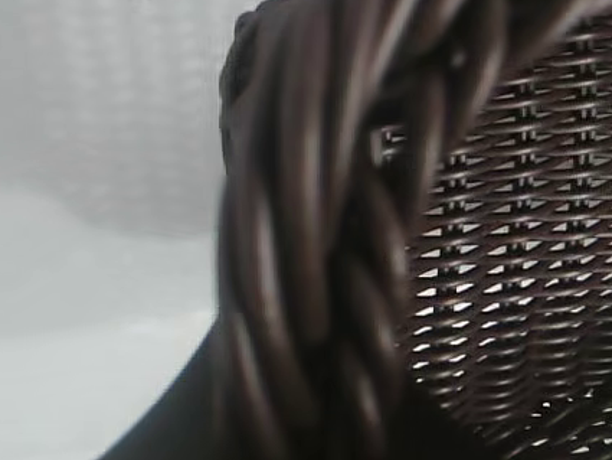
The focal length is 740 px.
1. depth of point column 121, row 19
23.8 cm
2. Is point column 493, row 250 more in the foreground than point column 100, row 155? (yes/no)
yes
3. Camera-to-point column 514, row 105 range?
19.9 cm
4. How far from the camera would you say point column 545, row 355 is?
22.4 cm
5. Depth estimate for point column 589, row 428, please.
22.7 cm
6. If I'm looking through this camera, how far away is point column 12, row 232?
24.5 cm
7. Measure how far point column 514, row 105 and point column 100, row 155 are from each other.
13.4 cm
